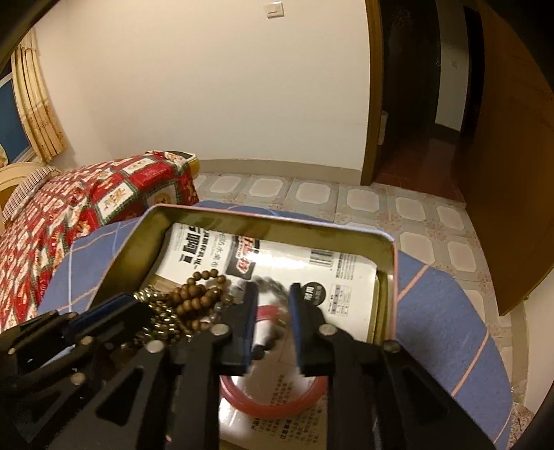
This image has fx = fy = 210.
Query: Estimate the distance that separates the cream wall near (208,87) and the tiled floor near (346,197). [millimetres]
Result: About 1043 millimetres
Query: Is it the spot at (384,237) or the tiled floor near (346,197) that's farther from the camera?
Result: The tiled floor near (346,197)
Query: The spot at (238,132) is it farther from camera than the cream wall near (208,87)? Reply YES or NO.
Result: YES
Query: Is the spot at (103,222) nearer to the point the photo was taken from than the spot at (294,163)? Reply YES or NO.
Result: YES
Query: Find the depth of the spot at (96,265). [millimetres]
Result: About 195 millimetres
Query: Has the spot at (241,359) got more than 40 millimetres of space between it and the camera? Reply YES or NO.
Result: YES
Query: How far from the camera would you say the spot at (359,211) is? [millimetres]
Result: About 1052 millimetres
